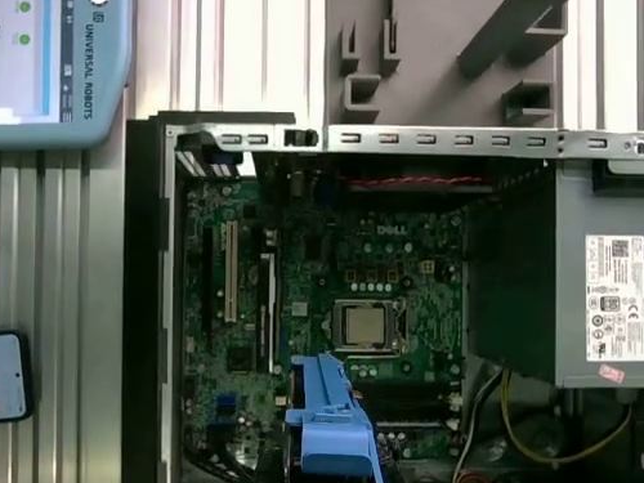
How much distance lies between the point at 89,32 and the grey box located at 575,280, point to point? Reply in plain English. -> Between the point at 89,32 and the grey box located at 575,280, the distance is 41.2 cm.
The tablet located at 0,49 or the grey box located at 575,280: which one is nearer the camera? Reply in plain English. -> Of the tablet located at 0,49 and the grey box located at 575,280, the shallower in depth is the grey box.
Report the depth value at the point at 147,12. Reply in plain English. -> Relative to the camera, the point at 147,12 sits at a depth of 46.7 cm.
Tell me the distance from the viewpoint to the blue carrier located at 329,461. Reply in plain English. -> The blue carrier located at 329,461 has a depth from the camera of 12.6 cm.
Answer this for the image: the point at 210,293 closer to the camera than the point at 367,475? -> no
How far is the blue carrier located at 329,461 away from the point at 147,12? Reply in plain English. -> The blue carrier located at 329,461 and the point at 147,12 sit about 46.0 cm from each other.
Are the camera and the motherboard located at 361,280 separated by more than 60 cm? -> no
